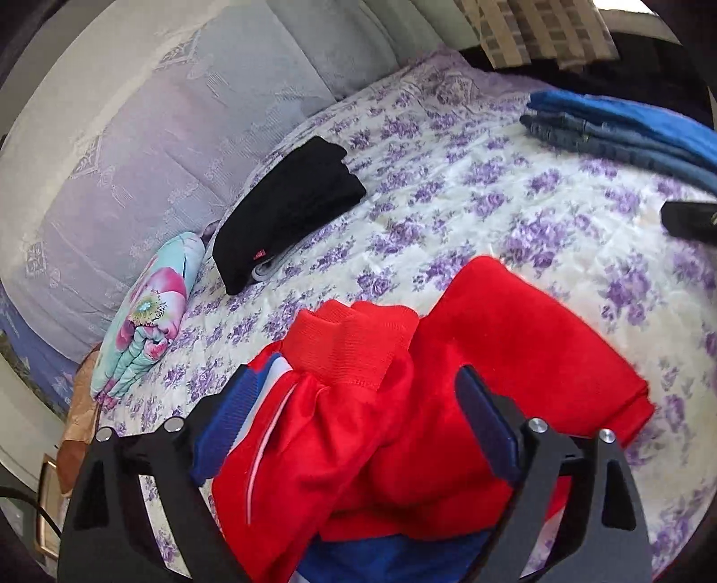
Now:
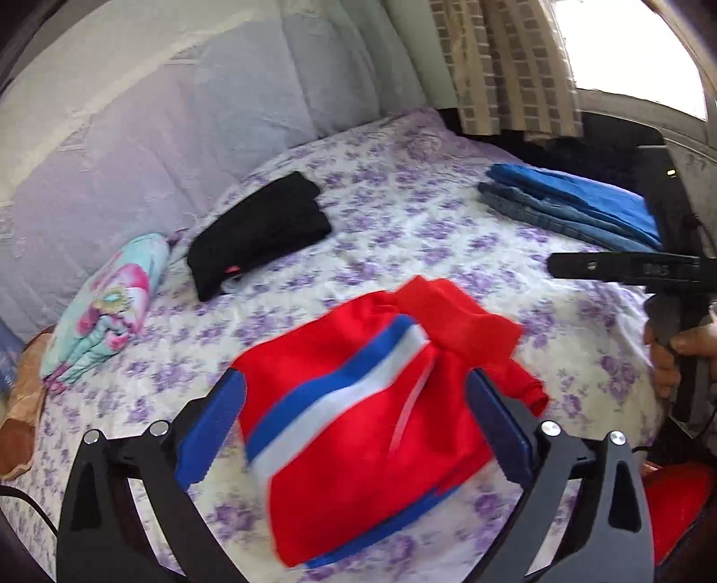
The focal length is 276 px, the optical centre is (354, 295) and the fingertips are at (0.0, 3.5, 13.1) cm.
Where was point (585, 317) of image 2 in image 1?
[681, 277]
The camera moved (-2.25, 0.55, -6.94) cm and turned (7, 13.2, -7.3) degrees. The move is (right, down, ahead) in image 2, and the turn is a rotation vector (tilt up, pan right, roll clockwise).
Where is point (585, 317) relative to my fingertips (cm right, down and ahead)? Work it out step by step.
In image 1: (681, 277)
Lens distortion: too large to triangulate
Depth ≈ 20.0 cm
Right of the camera ≈ 22.6 cm
Down from the camera ≈ 2.2 cm
Offset = (right, down, depth) − fingertips = (22.6, 2.2, 20.0) − (0.0, 3.5, 13.1) = (22.6, -1.3, 6.9) cm
Is that point where the fingertips would close? no
